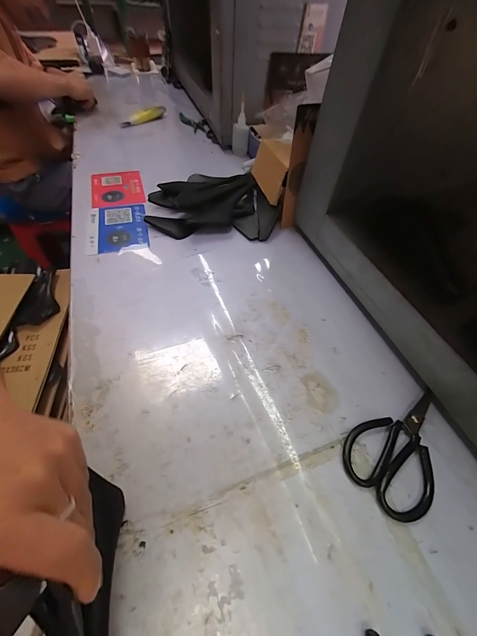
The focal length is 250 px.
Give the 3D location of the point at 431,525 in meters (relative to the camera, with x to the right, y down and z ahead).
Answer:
(0.210, 0.226, 0.274)

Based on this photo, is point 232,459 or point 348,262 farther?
point 348,262

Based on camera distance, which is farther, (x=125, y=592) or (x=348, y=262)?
(x=348, y=262)

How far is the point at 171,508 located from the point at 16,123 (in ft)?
3.819

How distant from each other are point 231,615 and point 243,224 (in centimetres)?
58.6

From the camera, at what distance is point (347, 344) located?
0.403m

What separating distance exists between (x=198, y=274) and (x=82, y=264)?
0.708 feet

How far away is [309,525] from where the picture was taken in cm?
27.0

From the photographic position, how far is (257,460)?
0.303m

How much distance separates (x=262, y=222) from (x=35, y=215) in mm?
1042

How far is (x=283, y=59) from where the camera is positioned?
0.644m

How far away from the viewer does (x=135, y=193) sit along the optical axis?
622 mm

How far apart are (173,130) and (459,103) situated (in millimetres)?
821

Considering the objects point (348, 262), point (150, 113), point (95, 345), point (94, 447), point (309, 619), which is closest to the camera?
point (309, 619)

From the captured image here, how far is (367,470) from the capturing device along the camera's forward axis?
0.303m

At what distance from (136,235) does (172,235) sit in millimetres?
76

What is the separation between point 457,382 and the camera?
310 millimetres

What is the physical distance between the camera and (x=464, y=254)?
40.2 centimetres

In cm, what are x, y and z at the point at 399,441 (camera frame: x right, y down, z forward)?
(20.6, 15.8, 32.3)

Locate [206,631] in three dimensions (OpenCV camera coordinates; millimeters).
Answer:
(-28, 277, 223)

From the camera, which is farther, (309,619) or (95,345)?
(95,345)

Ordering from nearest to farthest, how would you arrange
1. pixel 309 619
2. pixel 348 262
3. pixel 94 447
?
pixel 309 619, pixel 94 447, pixel 348 262

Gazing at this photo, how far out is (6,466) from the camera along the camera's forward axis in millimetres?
152
